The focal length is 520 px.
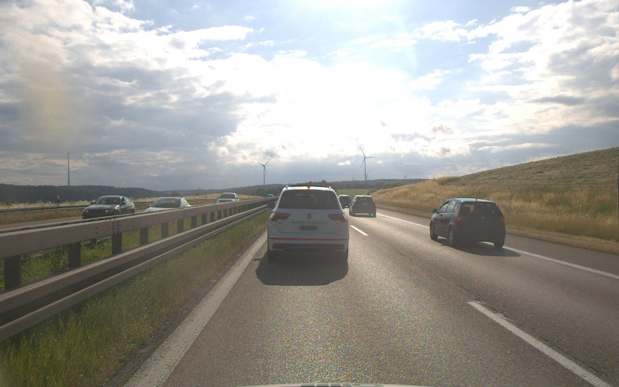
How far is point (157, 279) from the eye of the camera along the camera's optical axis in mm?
6996

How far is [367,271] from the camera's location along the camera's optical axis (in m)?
10.3

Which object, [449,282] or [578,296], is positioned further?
[449,282]

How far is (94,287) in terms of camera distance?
213 inches

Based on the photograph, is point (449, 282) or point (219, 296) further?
point (449, 282)

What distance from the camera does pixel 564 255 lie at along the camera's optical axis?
13.9 meters

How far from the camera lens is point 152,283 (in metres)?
6.87

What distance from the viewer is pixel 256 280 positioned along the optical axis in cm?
911

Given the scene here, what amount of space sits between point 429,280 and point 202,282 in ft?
13.1

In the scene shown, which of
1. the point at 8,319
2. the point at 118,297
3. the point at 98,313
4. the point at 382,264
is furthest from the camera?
the point at 382,264

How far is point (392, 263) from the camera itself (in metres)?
11.6

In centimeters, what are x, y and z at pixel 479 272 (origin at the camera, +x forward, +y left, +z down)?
(1047, -331, 156)

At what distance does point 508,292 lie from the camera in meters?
8.28

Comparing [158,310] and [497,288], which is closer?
[158,310]

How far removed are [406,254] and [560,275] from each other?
400 cm

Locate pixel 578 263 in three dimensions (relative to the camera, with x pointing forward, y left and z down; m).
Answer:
(12.17, -6.18, 1.64)

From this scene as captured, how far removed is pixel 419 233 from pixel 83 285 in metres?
17.8

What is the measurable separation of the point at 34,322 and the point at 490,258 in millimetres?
10893

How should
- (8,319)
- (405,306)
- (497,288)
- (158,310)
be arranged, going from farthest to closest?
(497,288)
(405,306)
(158,310)
(8,319)

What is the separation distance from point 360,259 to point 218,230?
12.6ft

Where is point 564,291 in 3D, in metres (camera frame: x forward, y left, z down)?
(8.41, -4.03, 1.56)

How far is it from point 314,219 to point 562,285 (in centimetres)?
483

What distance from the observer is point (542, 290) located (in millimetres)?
8556
